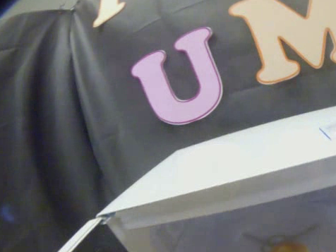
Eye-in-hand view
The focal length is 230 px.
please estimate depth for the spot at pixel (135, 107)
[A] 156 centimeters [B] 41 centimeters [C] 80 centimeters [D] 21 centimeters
C
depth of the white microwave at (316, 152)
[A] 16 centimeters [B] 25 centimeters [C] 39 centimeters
A
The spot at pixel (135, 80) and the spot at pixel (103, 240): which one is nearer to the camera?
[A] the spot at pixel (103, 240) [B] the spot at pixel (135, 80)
A
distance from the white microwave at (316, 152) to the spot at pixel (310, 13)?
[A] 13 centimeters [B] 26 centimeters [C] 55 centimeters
C
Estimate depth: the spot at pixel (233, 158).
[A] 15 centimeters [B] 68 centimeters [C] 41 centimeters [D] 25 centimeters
D
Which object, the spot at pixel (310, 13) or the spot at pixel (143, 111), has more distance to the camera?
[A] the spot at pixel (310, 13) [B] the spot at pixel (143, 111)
B
